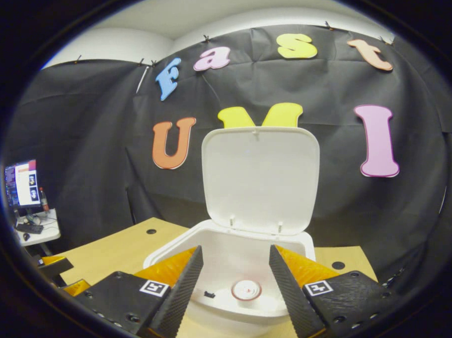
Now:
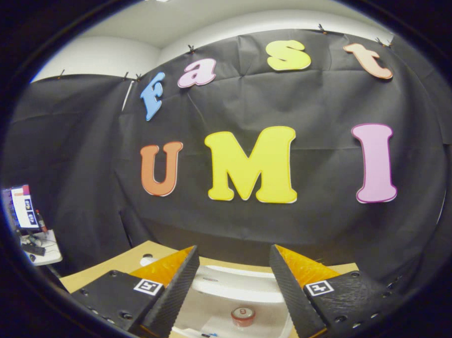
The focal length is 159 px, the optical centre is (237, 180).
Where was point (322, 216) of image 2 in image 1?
[327, 188]
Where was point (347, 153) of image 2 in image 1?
[350, 129]
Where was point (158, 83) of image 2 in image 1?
[174, 67]
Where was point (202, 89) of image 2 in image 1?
[217, 72]
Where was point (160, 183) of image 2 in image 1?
[170, 156]
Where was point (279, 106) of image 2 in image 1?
[288, 87]
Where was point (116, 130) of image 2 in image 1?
[130, 110]
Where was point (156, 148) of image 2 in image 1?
[170, 124]
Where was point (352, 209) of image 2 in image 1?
[357, 182]
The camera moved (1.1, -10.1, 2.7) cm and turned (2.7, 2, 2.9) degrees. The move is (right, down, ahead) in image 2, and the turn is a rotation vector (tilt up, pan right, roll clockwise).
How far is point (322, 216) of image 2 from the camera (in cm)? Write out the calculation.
In image 1: (327, 188)
Lens distortion: too large to triangulate
Estimated depth ≈ 46.8 cm
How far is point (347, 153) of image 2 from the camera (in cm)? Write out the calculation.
In image 1: (350, 129)
Lens distortion: too large to triangulate
Estimated depth ≈ 42.0 cm
